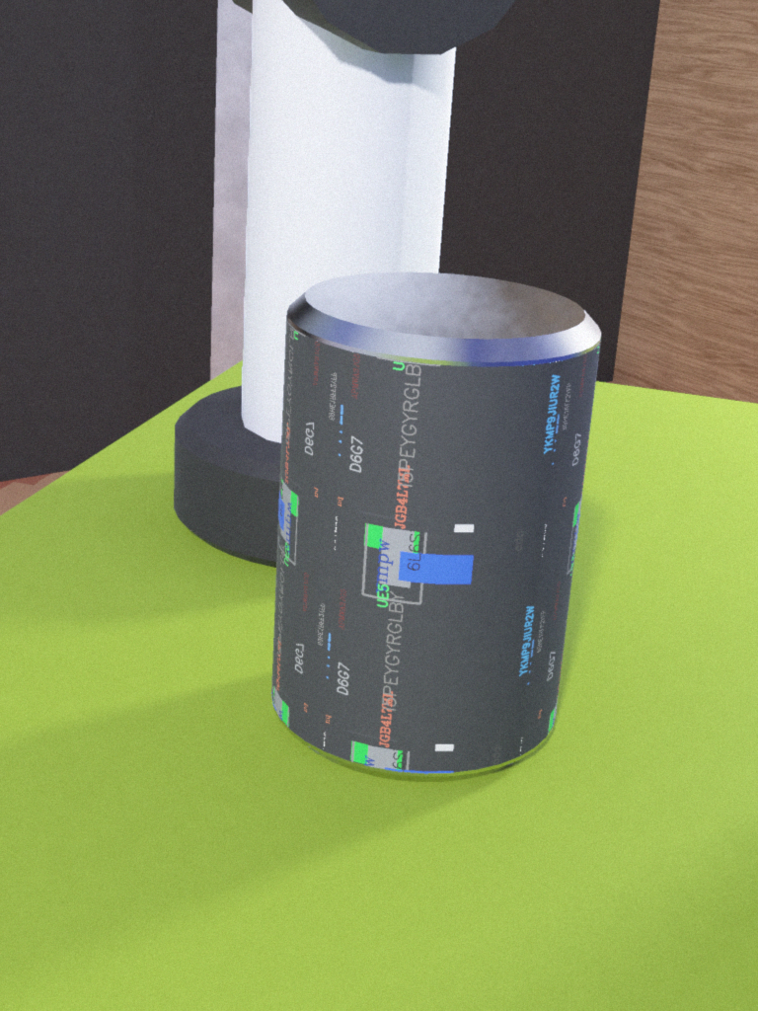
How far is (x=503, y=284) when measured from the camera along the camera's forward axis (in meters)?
0.359

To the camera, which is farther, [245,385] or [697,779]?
[245,385]

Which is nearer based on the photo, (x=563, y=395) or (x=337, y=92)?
(x=563, y=395)

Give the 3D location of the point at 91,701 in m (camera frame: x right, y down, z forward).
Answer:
(-0.075, 0.051, 0.372)

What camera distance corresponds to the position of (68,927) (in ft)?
0.942

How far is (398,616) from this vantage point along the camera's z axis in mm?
326

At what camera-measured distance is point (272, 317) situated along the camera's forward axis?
453mm

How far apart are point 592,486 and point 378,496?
0.246 metres

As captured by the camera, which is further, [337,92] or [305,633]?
[337,92]

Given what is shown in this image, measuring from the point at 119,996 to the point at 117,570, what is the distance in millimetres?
197

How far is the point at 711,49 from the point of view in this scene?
3.721 metres

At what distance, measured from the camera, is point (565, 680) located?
39.9 cm

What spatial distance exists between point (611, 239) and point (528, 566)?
3813 mm

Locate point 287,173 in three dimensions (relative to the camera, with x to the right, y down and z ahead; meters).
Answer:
(-0.028, -0.101, 0.436)

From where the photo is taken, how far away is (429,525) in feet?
1.041

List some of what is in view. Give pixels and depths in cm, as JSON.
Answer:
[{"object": "can", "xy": [428, 518], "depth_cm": 31.7}]

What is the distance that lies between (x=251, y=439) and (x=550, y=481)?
16.5cm

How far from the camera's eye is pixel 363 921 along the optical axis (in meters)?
0.295
